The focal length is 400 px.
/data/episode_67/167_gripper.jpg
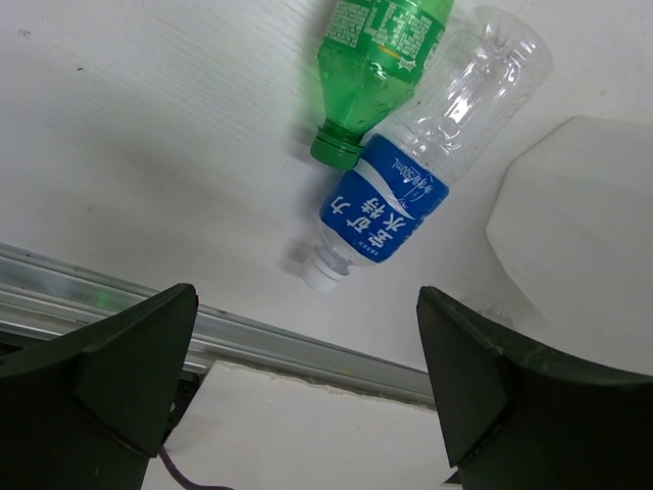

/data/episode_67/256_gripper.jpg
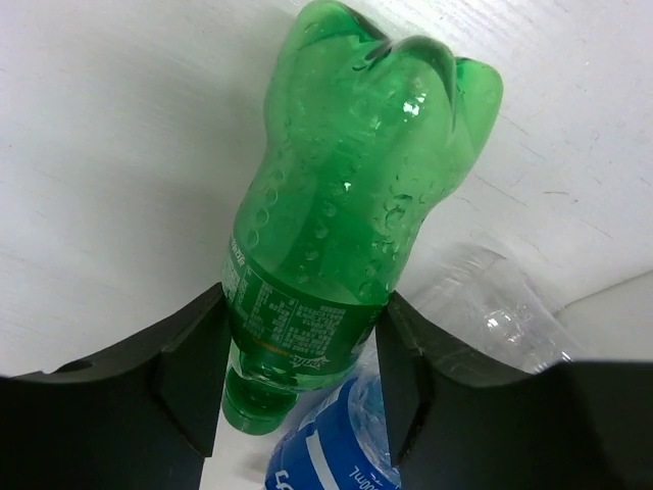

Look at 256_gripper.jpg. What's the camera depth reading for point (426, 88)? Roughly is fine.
0.10 m
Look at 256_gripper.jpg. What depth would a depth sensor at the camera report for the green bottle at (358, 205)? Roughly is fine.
0.11 m
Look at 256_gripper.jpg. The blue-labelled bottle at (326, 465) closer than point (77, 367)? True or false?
false
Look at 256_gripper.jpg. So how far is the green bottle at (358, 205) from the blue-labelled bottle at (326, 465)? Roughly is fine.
0.12 m
